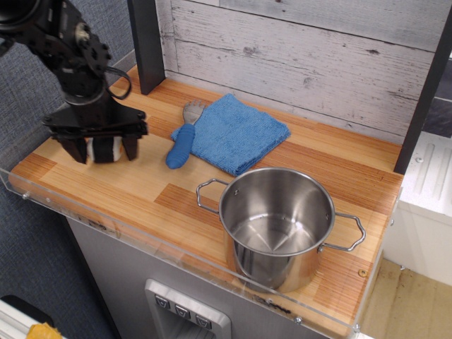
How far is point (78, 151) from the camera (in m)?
0.470
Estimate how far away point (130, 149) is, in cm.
46.6
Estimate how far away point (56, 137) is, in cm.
44.3
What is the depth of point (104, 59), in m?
0.390
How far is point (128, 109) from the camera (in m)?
0.443
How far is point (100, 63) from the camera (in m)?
0.381
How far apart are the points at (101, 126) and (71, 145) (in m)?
0.047
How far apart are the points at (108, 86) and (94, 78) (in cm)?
5.6
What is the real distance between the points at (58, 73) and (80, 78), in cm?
1.9
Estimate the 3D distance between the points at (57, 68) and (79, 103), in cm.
3.7
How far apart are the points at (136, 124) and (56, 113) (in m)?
0.082
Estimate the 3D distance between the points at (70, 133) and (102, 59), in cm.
10.2
